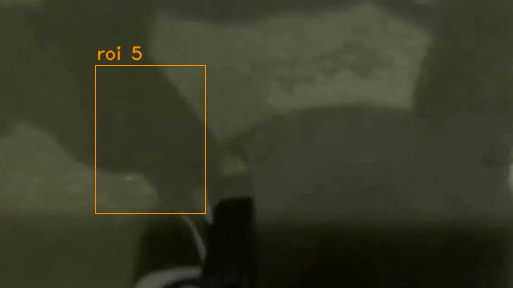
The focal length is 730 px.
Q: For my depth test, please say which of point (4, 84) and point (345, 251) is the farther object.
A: The more distant is point (345, 251).
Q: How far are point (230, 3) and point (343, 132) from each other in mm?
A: 36mm or so.
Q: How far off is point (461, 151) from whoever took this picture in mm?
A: About 160mm from the camera.
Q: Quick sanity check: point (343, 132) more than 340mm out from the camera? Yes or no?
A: No.
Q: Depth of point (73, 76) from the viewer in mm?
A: Somewhere near 147mm.
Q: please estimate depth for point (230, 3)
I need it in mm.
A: Around 143mm.
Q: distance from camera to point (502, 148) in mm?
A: I'd say 160mm.
